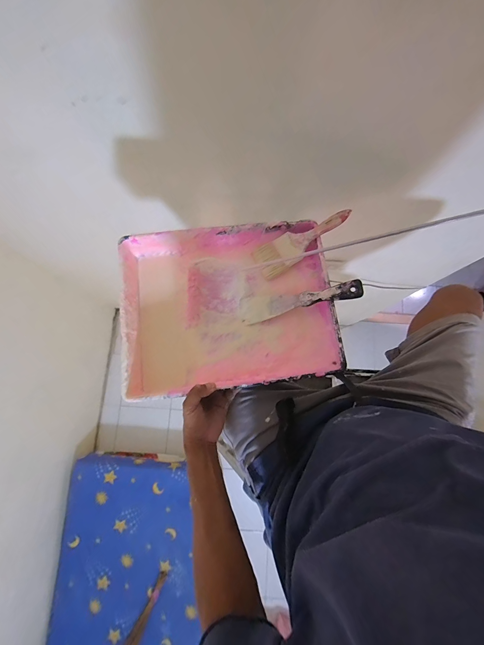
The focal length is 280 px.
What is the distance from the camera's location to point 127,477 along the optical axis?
186.8cm

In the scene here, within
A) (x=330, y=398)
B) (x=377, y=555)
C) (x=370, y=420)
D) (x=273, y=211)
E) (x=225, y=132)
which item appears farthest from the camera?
(x=273, y=211)

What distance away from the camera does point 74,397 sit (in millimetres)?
1992

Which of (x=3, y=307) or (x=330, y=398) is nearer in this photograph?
(x=330, y=398)

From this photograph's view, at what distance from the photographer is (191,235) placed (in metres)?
0.497

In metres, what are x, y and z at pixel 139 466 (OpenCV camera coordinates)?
(-0.693, 0.976, 1.876)

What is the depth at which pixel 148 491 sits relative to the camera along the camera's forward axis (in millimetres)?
1864

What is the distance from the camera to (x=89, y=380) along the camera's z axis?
207.1 cm

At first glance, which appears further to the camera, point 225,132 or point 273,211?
point 273,211

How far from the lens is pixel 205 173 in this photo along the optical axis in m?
0.842

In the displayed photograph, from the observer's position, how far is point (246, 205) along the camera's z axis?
92.7 cm

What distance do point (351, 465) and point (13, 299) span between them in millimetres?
1982

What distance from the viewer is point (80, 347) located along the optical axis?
1977 mm

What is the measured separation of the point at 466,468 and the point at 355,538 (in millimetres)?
127

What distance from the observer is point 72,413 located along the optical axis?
6.513ft

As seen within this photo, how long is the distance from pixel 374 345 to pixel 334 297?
2.423 metres

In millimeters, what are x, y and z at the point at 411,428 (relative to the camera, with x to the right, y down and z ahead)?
(212, 133, 348)

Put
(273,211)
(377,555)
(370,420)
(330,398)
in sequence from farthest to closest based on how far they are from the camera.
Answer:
(273,211), (330,398), (370,420), (377,555)

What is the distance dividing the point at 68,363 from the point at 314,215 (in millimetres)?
1886

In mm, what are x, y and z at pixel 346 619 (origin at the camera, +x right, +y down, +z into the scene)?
(67, 191, 178)

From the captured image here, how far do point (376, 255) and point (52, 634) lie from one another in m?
2.953

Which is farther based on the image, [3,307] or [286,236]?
[3,307]
